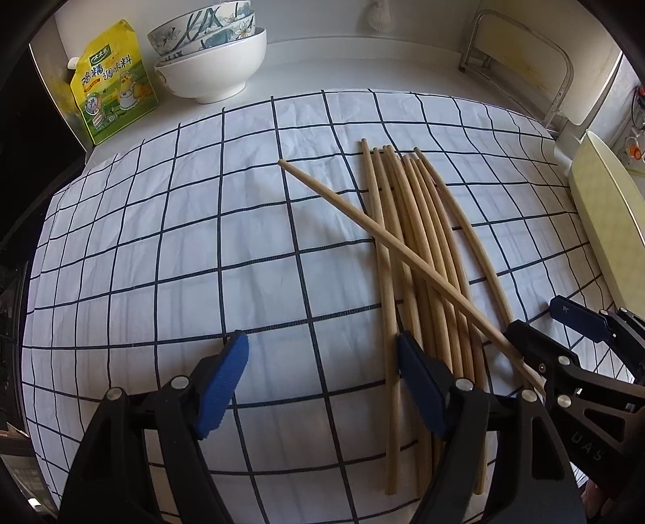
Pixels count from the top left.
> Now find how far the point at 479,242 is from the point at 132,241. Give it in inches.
Approximately 9.8 in
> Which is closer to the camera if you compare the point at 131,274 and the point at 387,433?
The point at 387,433
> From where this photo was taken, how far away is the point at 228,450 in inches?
Approximately 3.8 in
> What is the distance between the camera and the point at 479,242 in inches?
Approximately 5.5 in
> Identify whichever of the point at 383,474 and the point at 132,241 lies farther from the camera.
The point at 132,241
